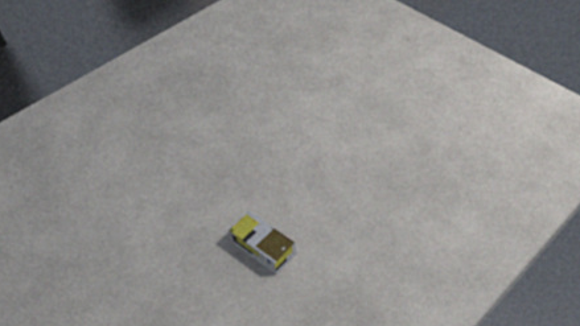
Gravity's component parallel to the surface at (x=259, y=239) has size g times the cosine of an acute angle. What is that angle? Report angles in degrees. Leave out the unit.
90
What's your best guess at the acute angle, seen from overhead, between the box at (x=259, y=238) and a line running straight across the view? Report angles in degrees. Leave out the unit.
41
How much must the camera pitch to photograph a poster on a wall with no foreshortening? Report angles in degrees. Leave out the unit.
49
